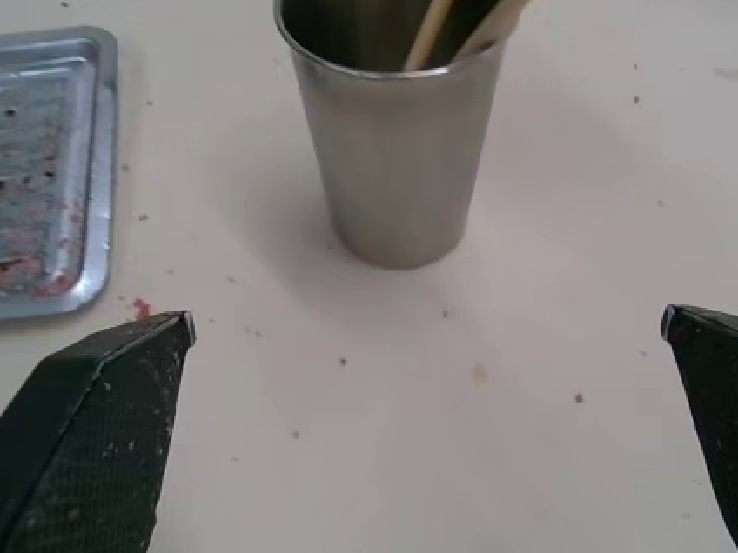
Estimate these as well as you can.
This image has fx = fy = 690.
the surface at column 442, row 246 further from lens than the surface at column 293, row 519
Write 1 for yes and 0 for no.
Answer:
1
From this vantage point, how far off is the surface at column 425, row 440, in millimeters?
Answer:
about 197 millimeters
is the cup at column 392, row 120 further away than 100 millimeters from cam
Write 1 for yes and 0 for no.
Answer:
1
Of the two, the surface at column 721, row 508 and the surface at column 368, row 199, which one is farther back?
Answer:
the surface at column 368, row 199
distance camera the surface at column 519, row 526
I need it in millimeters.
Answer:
about 180 millimeters
